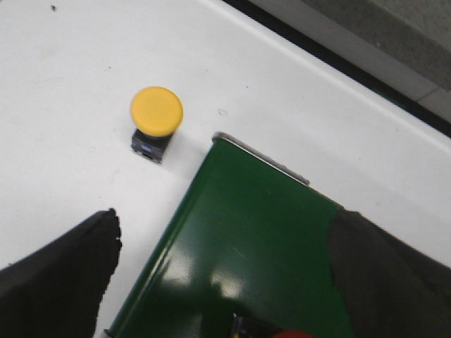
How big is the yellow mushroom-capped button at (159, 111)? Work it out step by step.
Actual span ~ 3.6 cm
Edges: (131, 111), (182, 111)
Span in the image = 182 - 131 = 51 px
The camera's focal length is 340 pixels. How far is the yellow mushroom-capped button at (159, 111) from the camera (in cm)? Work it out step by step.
Distance = focal length * actual span / span in the image = 340 * 3.6 / 51 = 24.0 cm
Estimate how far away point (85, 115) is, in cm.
31.2
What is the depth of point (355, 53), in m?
0.364
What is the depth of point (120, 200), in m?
0.298
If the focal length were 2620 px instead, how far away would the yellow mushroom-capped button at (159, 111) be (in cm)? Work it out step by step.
Distance = focal length * actual span / span in the image = 2620 * 3.6 / 51 = 184.9 cm
